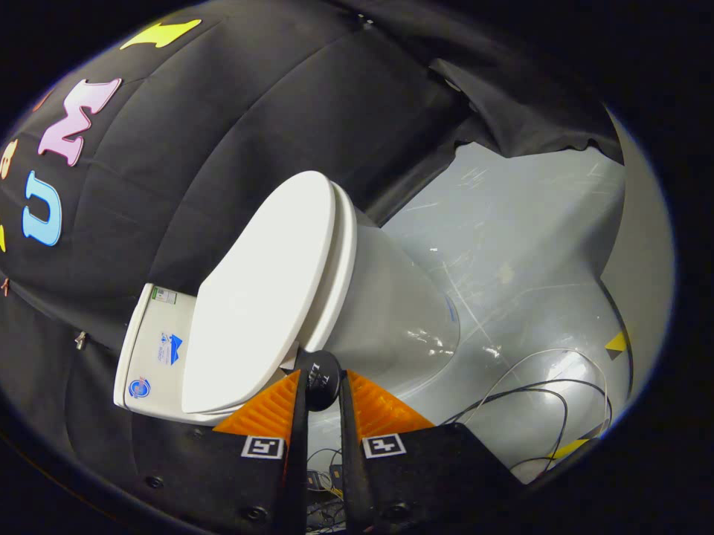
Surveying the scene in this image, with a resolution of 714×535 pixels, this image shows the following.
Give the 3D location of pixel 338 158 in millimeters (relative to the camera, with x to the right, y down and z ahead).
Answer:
(-43, -365, 646)

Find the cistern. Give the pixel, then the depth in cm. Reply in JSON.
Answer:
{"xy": [155, 349], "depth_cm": 35.6}

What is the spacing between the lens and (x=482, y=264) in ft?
1.84

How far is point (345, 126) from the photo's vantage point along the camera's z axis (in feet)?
1.91

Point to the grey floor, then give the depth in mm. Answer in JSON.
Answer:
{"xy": [512, 223], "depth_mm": 544}

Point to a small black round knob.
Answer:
(318, 377)

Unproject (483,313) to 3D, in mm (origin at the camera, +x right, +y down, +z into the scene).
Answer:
(295, 117, 500)

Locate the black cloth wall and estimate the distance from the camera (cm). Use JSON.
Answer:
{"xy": [230, 133], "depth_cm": 48.1}

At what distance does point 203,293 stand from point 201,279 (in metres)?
0.38

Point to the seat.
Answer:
(340, 275)

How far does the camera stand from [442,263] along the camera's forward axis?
64.2 centimetres

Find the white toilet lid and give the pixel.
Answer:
(262, 297)

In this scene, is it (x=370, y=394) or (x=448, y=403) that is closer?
(x=370, y=394)

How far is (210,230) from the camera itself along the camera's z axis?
650 mm

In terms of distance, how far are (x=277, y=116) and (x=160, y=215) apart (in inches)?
18.77

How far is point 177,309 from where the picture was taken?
0.45m

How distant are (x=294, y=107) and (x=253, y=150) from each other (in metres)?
0.18

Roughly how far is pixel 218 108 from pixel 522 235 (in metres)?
0.85

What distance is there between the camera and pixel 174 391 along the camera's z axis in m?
0.32

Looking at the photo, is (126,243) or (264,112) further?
(126,243)

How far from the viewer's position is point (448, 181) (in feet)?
2.52

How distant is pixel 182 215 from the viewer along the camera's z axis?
579 millimetres

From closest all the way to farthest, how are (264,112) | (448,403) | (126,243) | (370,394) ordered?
(370,394) < (448,403) < (264,112) < (126,243)
